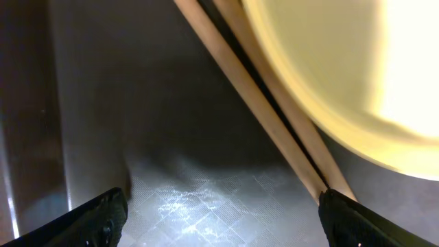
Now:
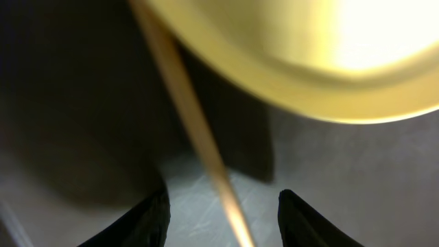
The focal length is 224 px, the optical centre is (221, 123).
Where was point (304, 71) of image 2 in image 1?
[359, 113]
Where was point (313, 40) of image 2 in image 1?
[374, 87]
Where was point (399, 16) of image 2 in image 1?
out of view
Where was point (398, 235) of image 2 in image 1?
out of view
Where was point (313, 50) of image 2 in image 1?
[372, 96]
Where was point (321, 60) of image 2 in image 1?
[377, 106]
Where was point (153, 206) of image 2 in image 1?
on the gripper
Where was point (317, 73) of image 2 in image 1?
[371, 118]
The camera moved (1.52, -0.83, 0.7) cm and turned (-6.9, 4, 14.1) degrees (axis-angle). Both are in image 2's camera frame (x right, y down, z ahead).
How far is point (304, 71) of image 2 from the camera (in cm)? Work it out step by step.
In image 1: (359, 113)
Lens distortion: small
With the camera's turn undone = (359, 113) rotated by (6.9, -4, -14.1) degrees = (331, 56)
Disparity in x = 331 − 304 = 27 px
Pixels from centre = 331 − 221 = 110 px
Depth = (focal length × move right − pixels from centre × move ahead) / disparity = (224 × 1.52 − 110 × 0.7) / 27 = (340.48 − 77) / 27 = 263.48 / 27 = 9.8 cm
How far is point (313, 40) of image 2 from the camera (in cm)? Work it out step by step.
In image 1: (374, 87)
Lens distortion: small
With the camera's turn undone = (374, 87) rotated by (6.9, -4, -14.1) degrees = (341, 27)
Disparity in x = 341 − 313 = 28 px
Pixels from centre = 341 − 221 = 120 px
Depth = (focal length × move right − pixels from centre × move ahead) / disparity = (224 × 1.52 − 120 × 0.7) / 28 = (340.48 − 84) / 28 = 256.48 / 28 = 9.2 cm
